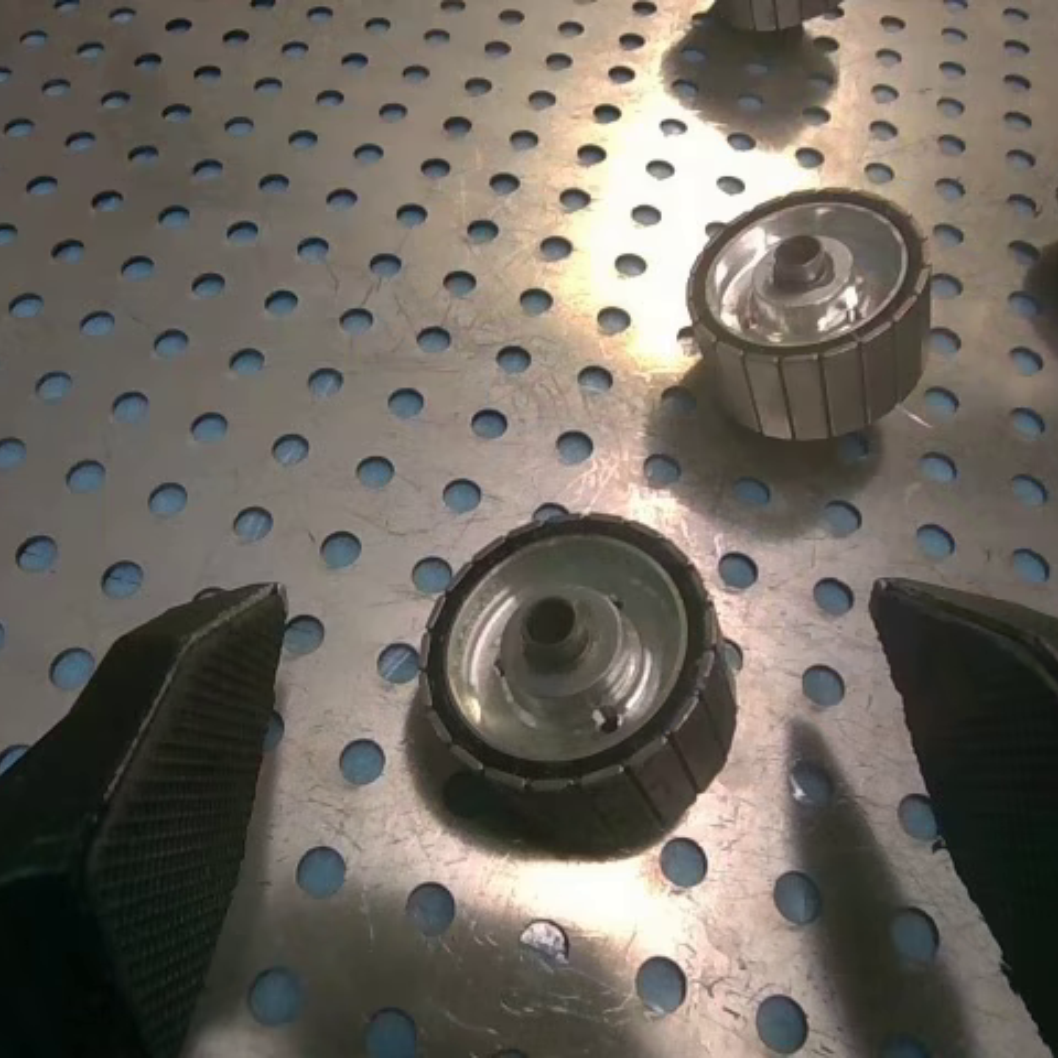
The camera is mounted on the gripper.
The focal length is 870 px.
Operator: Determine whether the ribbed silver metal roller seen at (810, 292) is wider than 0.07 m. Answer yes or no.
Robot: No.
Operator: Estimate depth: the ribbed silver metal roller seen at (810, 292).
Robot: Approximately 13.1 cm.
